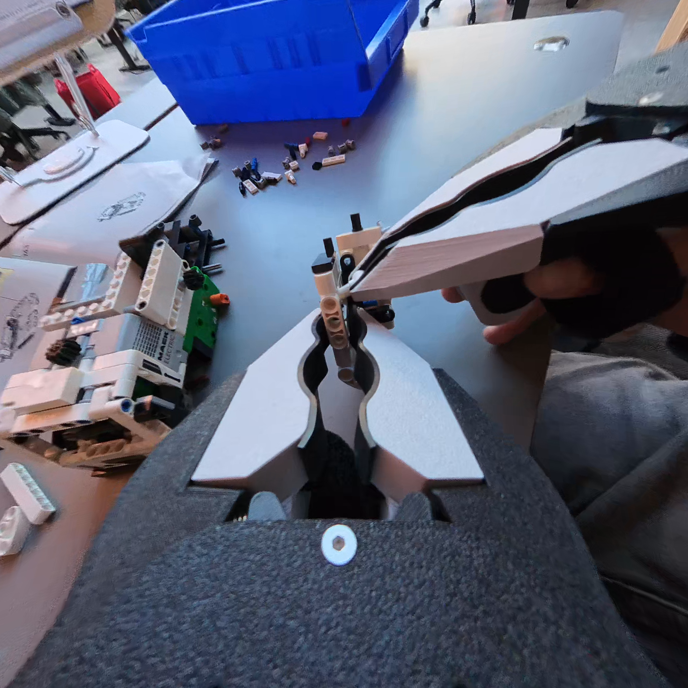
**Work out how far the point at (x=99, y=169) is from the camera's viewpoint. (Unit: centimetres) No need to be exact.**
It's 40 cm away.

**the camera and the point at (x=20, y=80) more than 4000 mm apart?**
No

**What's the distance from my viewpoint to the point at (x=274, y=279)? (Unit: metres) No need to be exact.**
About 0.24 m.

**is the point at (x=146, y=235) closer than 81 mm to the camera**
No

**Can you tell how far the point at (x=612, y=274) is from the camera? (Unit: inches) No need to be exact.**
Maybe 4 in.

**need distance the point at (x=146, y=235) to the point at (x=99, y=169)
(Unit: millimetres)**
Straight line: 364 mm.

